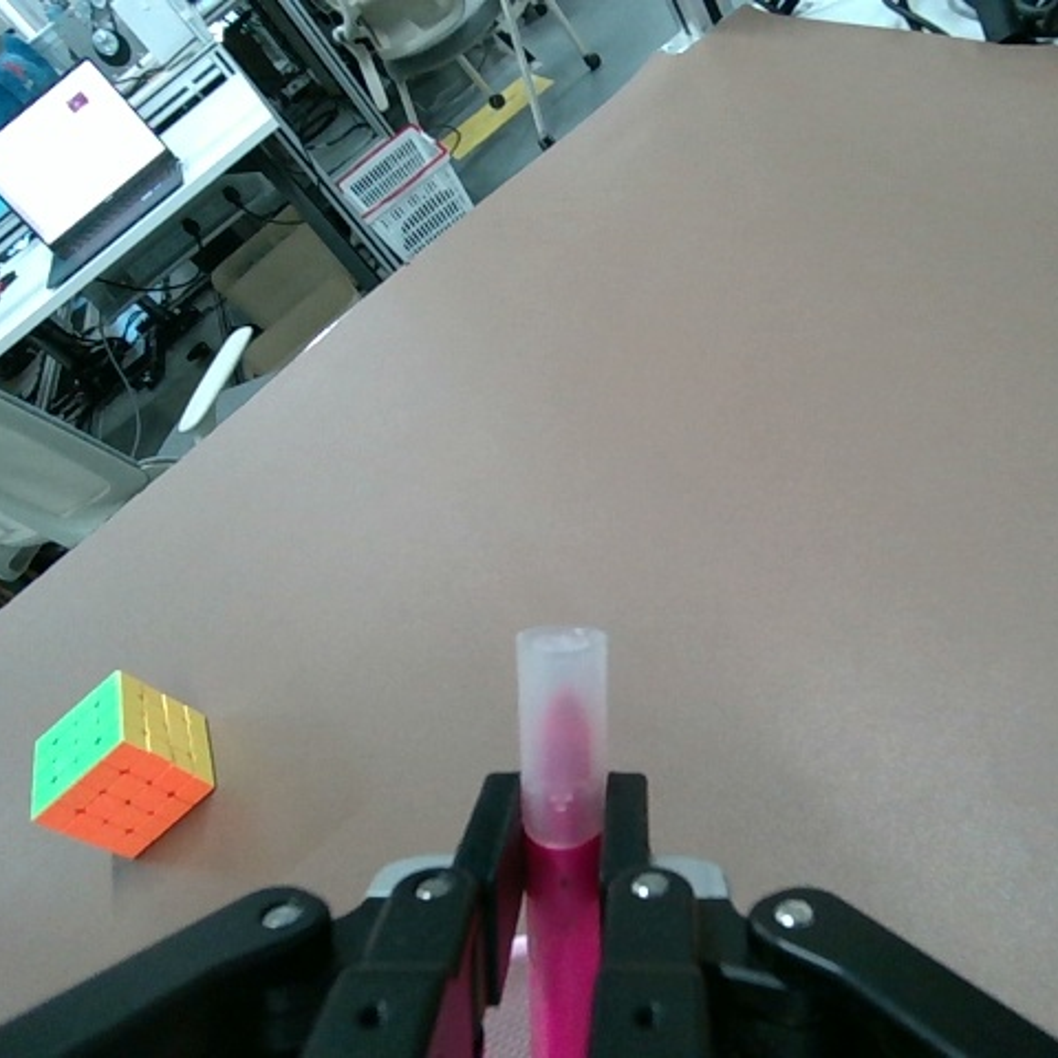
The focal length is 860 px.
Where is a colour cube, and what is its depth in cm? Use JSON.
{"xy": [124, 759], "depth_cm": 41.8}
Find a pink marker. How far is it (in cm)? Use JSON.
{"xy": [560, 660], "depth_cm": 13.8}
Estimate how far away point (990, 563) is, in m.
0.31
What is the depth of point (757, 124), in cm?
58.5
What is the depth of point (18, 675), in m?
0.65
